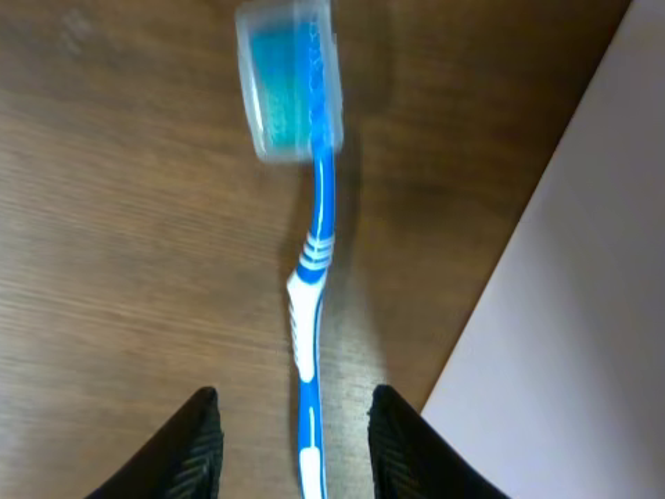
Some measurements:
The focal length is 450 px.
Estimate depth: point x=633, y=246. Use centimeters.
11.1
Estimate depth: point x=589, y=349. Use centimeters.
11.5
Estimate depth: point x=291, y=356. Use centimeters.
16.3
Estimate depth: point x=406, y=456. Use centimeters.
6.7
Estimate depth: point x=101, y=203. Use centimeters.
13.0
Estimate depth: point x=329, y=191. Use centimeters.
13.5
